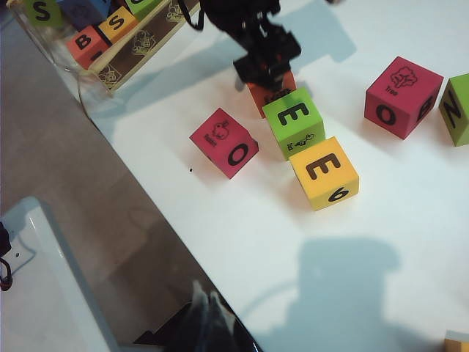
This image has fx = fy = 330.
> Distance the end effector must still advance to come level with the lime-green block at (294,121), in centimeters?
27 centimeters
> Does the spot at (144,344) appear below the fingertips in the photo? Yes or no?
yes
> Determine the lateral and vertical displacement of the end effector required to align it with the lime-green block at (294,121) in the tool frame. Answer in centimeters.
right 6 centimeters and down 5 centimeters
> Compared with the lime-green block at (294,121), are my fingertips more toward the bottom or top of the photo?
bottom
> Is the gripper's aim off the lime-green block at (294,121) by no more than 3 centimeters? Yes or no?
no
